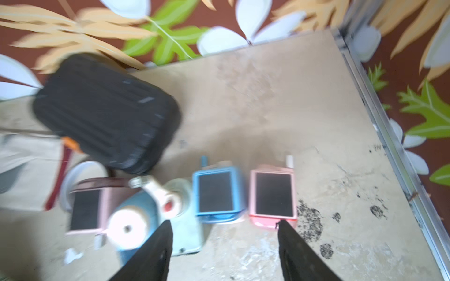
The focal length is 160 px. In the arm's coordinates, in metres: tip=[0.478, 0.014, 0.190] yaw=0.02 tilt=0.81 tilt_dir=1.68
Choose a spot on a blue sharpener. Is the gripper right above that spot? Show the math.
Blue sharpener: pixel (219, 194)
Spot straight below the gripper: (232, 216)
Offset right in the image ≈ -0.014 m
Offset up in the image ≈ 0.021 m
Image right, in the arm's axes = (cos(yaw), sin(yaw)) = (cos(0.02), sin(0.02)) = (1.000, 0.020)
Image up, in the arm's axes = (-sin(yaw), cos(yaw)) = (-0.020, 1.000)
Move = offset right × image right + offset up × image up = -0.014 × (1.000, 0.020) + 0.021 × (-0.020, 1.000) = (-0.014, 0.021) m
Goal = tip + move = (0.478, 0.014) + (-0.014, 0.021) = (0.464, 0.035) m
Distance to move = √((-0.014)² + 0.021²) = 0.025 m
Lined up (within 0.02 m)? 0.025 ≥ 0.02, so no
